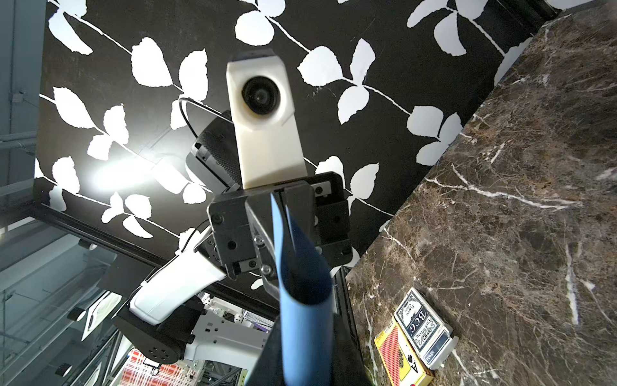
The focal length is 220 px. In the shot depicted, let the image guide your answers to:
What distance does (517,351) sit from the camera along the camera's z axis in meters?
0.26

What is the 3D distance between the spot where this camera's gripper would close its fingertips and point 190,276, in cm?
25.9

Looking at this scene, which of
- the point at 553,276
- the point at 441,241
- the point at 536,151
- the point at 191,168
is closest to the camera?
the point at 191,168

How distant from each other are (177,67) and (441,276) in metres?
0.70

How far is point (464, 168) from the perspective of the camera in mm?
448

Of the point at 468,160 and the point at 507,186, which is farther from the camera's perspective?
the point at 468,160

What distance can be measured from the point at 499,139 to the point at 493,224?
16.6cm

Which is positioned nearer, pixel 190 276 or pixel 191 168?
pixel 191 168

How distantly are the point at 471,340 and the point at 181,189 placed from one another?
2.344 ft

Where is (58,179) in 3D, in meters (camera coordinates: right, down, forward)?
(-0.715, -0.052, 0.623)

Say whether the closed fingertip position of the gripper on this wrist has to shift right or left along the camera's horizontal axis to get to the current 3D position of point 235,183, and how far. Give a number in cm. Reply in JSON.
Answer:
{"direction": "left", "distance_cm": 6.9}

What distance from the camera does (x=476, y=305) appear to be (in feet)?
1.04

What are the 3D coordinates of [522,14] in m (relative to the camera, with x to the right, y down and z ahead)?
(0.458, -0.363, 0.456)

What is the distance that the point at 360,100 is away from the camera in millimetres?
536

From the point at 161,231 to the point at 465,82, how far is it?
0.93m

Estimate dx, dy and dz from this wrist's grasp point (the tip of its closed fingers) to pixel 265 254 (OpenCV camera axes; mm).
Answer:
(-27, -17, 45)

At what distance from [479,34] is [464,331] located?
0.57 meters

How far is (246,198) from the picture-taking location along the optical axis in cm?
15.3

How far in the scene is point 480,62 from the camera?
49.9cm

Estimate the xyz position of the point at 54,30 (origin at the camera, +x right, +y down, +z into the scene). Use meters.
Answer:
(-0.566, -0.354, 0.486)

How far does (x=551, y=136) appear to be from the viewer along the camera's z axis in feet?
1.08

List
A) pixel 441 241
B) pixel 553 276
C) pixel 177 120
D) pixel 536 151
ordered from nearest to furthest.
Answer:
pixel 553 276 < pixel 536 151 < pixel 441 241 < pixel 177 120

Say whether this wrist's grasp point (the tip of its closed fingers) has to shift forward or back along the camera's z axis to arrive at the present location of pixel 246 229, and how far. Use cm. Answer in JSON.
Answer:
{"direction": "forward", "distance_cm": 6.3}

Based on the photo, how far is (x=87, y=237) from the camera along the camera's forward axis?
0.67m

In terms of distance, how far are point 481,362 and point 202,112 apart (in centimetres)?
69.3

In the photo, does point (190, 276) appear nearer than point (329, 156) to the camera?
Yes

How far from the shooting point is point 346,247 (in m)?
0.18
